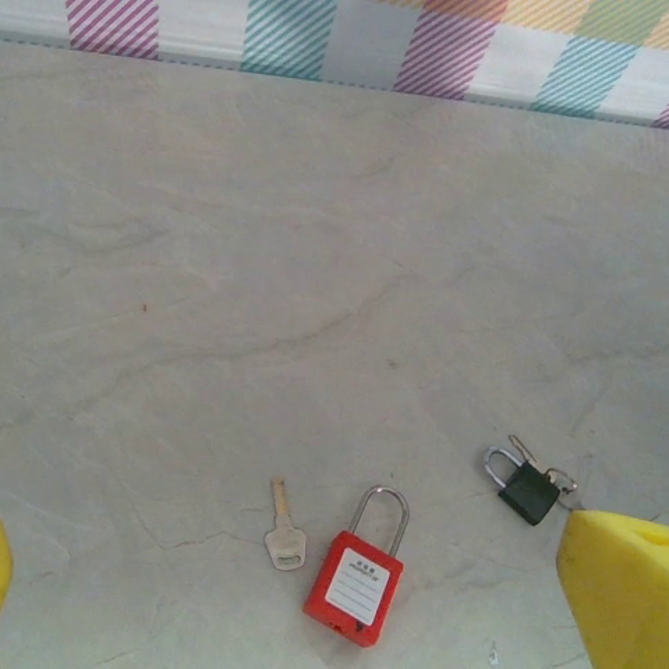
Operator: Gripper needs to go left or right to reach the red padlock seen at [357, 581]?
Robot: right
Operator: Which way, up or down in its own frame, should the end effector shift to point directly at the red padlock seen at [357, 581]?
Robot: down
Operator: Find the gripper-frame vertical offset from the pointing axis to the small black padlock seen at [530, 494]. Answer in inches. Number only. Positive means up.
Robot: -6.7
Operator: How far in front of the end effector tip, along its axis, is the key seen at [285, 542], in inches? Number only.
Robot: 6.3
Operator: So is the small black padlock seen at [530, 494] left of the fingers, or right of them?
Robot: right
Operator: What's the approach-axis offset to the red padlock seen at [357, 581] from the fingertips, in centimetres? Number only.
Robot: 13.5
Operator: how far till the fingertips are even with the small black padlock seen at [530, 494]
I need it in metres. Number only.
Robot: 0.198
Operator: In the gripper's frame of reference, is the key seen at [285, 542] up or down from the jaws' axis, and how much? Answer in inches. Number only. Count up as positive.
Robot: -6.7
